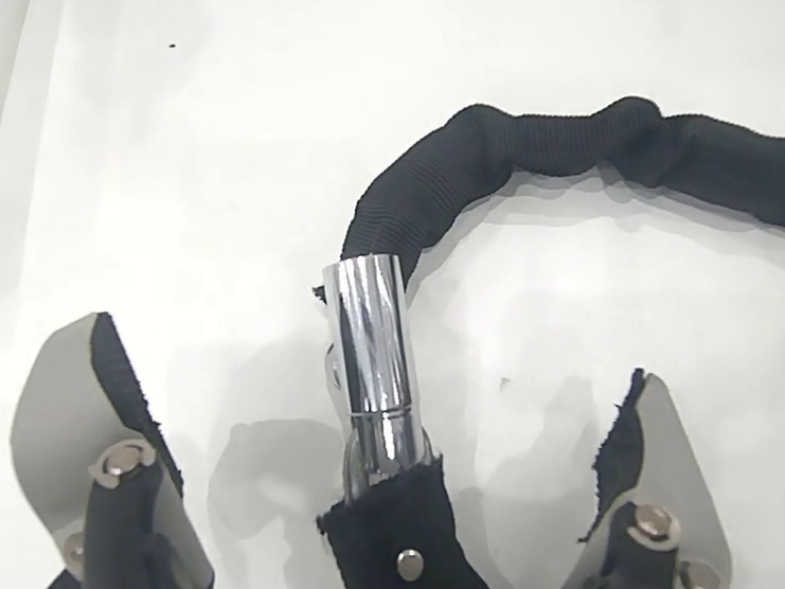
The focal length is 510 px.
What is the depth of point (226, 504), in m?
0.139
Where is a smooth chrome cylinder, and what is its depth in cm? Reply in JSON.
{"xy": [364, 291], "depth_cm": 11.4}
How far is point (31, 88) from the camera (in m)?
0.212
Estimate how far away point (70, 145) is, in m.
0.196
